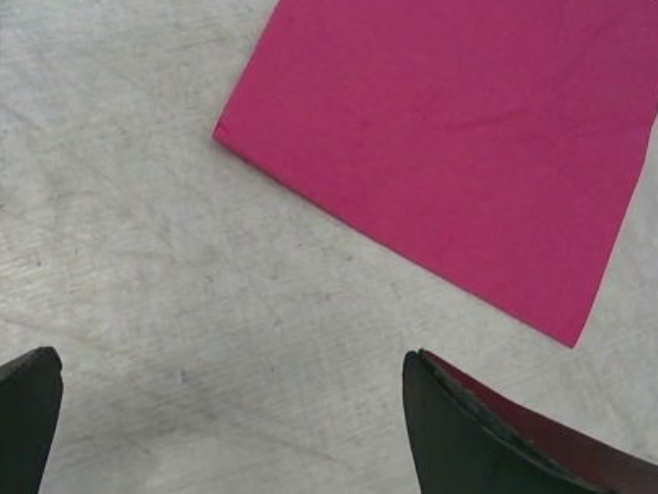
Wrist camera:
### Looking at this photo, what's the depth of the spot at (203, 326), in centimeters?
25.9 centimeters

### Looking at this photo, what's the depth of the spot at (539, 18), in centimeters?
34.6 centimeters

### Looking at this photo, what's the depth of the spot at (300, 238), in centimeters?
28.0 centimeters

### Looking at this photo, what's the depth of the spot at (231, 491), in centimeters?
25.2 centimeters

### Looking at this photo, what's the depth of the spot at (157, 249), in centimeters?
25.7 centimeters

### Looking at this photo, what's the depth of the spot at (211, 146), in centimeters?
27.2 centimeters

